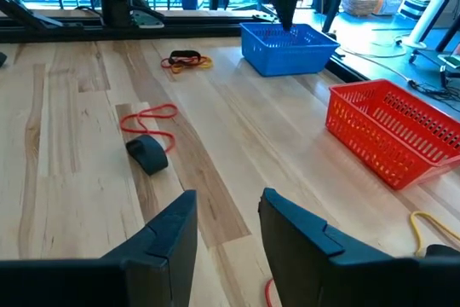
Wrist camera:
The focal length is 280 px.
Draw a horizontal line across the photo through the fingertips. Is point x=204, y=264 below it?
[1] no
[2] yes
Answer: [2] yes
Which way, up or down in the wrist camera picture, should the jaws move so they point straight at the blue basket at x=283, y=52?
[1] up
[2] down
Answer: [1] up
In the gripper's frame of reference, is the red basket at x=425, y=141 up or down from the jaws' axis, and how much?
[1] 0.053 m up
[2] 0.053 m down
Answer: [2] 0.053 m down
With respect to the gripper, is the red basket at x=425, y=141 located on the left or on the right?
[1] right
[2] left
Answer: [1] right
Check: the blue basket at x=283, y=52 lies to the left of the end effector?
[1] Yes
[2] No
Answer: [2] No
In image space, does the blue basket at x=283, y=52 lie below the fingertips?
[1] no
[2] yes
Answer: [1] no
